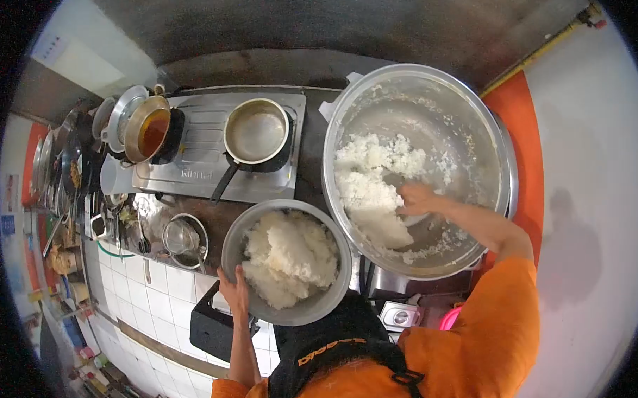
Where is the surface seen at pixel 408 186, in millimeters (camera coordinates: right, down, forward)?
(230, -31, 528)

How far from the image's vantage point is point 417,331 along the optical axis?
24.4cm

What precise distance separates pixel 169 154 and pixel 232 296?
0.563m

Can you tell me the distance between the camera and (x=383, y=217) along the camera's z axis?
446mm

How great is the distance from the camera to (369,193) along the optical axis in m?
0.454

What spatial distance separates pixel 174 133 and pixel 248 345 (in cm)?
74.9

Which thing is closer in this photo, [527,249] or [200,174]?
[527,249]

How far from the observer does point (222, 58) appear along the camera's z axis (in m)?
0.819

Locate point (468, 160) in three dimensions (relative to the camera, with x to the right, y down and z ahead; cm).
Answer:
(44.5, -11.6, 52.9)

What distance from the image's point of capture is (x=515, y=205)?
411 millimetres

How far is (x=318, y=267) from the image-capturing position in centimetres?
61.2

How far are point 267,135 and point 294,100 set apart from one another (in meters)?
0.152

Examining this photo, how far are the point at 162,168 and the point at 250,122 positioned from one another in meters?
0.400

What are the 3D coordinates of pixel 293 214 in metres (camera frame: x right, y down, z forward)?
(-0.082, 0.051, 0.696)

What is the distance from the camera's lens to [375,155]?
1.865ft

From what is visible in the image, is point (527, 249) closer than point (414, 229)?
Yes

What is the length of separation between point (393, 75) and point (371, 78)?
62 millimetres

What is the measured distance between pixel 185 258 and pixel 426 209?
0.816 m

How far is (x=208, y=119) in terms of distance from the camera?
676 mm

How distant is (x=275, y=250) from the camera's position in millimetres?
581
